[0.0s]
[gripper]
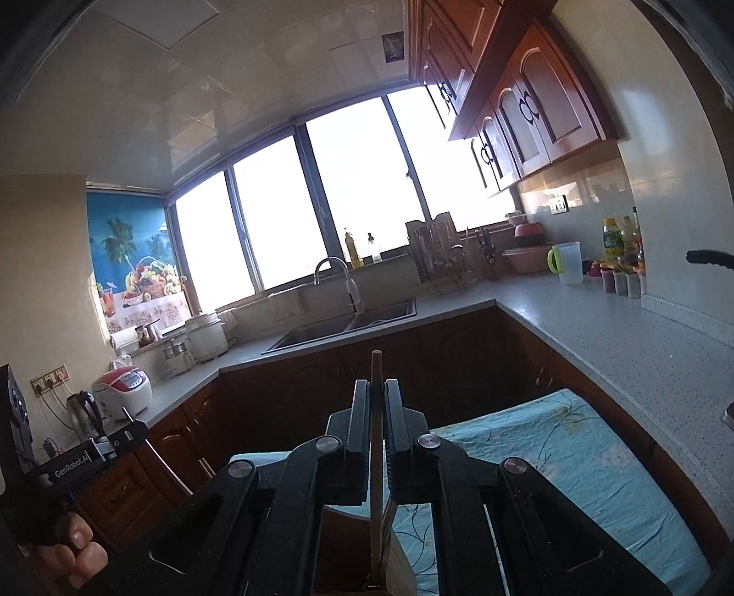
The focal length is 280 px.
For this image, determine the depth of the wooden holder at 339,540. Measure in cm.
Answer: 19.3 cm
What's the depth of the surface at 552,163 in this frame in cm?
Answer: 70.3 cm
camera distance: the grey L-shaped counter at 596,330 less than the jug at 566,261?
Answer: yes
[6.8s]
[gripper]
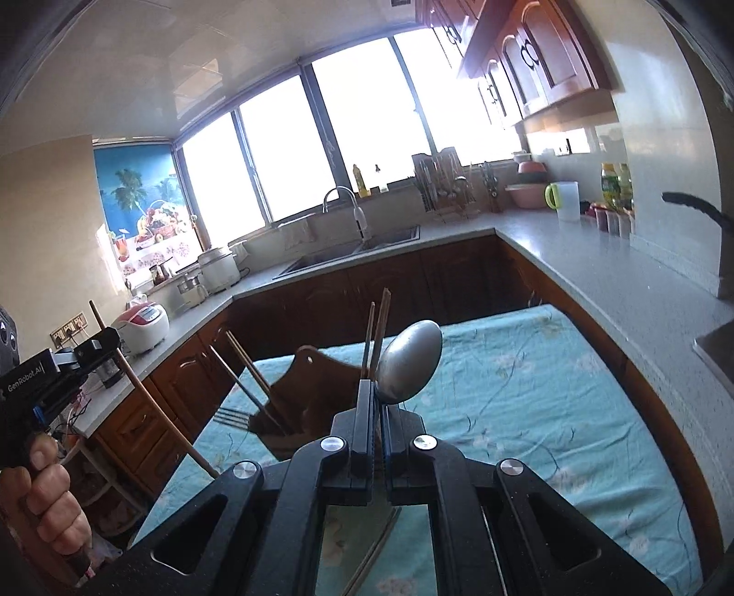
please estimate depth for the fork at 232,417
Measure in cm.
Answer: 51.8 cm
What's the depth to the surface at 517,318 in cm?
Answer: 53.4 cm
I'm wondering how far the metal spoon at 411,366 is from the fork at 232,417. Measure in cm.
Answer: 55.8 cm
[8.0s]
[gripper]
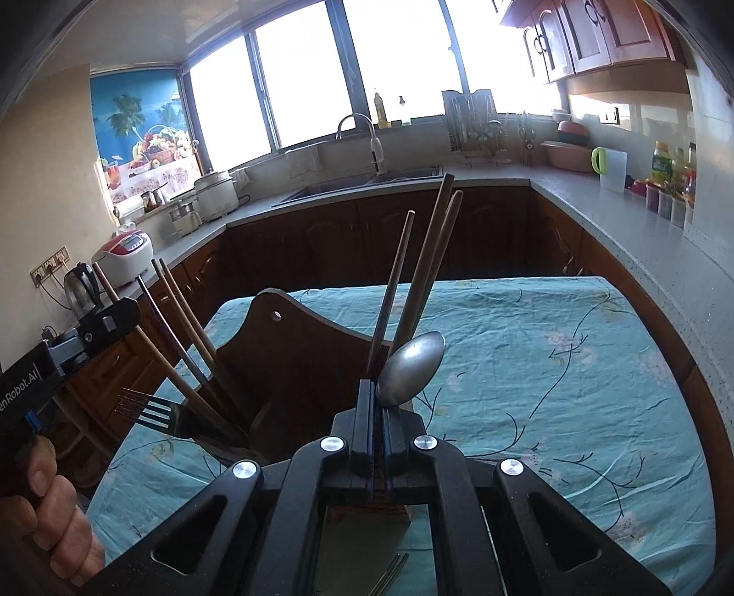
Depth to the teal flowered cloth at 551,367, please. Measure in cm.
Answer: 27.5 cm
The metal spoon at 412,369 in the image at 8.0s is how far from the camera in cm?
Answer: 10.0 cm
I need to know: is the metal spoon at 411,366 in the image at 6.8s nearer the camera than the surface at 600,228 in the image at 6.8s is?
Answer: yes
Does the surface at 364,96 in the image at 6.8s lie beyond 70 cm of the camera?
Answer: yes
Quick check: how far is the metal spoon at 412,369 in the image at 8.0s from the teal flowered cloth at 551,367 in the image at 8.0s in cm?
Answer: 26.2 cm
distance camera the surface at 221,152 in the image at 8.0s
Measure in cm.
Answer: 170.9 cm
